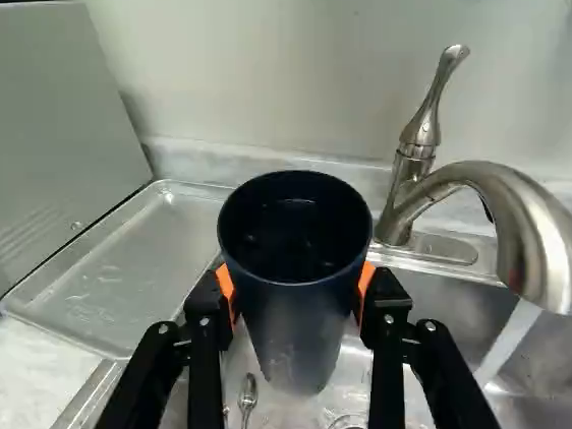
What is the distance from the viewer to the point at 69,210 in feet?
1.234

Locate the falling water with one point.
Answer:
[509, 339]

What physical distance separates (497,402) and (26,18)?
33.86 inches

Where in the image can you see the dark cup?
(299, 327)

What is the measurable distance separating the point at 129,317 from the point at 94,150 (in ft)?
0.883

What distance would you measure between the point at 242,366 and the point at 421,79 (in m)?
0.555

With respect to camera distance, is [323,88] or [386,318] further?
[323,88]

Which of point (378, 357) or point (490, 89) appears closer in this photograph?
point (378, 357)

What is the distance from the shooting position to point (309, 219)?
0.485ft

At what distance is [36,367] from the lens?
269 millimetres

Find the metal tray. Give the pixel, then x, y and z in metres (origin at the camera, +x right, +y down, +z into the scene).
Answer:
[112,285], at (-0.251, 0.103, 0.359)

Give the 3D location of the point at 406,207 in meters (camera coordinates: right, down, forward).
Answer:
(0.158, -0.008, 0.314)

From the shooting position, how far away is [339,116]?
410 mm

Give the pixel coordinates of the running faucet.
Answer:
[539, 235]

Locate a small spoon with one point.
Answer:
(247,392)

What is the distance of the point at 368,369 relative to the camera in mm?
440

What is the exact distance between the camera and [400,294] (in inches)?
4.84

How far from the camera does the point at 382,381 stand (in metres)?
0.094

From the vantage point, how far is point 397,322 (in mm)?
121

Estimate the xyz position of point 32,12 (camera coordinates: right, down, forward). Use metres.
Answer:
(-0.307, -0.245, 0.287)

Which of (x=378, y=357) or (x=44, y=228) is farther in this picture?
(x=44, y=228)

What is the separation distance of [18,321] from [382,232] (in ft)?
1.666
